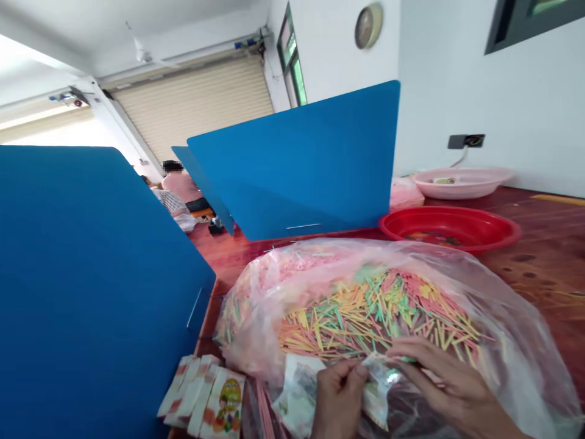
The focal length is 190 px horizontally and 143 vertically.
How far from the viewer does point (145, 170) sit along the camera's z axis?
4.529 m

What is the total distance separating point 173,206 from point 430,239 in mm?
1452

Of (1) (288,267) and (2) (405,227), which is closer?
(1) (288,267)

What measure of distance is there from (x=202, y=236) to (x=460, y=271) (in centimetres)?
112.0

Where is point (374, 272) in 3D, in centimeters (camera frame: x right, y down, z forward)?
(21.3, 18.8, 54.5)

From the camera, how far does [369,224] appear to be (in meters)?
0.794

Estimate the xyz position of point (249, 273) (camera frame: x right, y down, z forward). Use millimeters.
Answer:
(-133, 218, 568)

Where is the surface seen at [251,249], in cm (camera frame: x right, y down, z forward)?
(-19.0, 18.6, 86.2)

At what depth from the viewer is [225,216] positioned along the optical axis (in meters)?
0.925

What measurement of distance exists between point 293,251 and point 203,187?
0.506 metres

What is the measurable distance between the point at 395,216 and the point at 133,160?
18.658 ft

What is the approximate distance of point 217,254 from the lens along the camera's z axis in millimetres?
860

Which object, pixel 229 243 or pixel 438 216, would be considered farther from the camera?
pixel 229 243

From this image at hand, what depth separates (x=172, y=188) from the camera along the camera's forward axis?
2014 mm

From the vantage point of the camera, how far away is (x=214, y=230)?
3.431 feet

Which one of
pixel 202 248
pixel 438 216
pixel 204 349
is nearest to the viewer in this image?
pixel 204 349

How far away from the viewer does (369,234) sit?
87.4cm

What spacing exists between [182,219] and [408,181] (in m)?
1.308

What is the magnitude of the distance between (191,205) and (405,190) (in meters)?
2.278

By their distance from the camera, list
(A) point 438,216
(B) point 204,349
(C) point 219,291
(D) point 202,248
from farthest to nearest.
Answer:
(D) point 202,248 → (A) point 438,216 → (C) point 219,291 → (B) point 204,349

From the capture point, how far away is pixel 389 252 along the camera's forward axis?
1.765 feet

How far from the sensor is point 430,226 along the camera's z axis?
0.767 m
